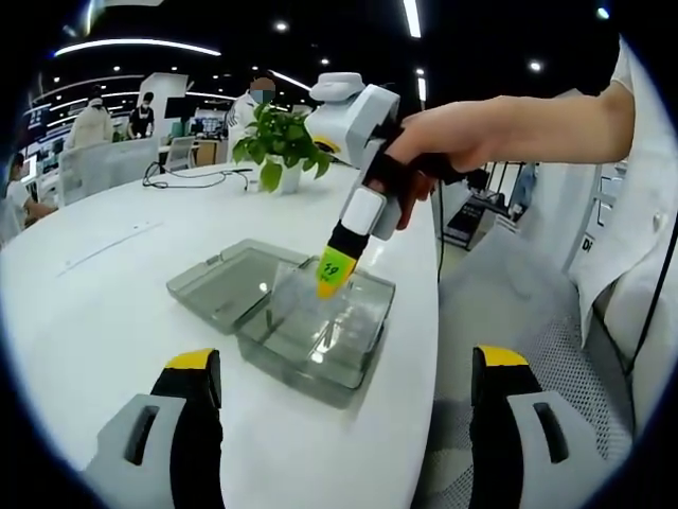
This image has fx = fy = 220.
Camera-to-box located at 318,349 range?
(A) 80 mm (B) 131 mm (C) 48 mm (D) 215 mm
D

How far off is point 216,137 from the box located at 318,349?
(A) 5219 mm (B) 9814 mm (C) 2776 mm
A

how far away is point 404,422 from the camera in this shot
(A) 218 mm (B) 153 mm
B

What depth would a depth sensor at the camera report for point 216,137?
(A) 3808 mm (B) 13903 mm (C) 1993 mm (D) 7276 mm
A

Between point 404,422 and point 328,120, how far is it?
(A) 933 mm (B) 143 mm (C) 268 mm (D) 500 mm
C

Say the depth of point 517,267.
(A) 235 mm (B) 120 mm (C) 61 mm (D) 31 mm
A

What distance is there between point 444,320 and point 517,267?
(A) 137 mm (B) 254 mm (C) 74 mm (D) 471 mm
A

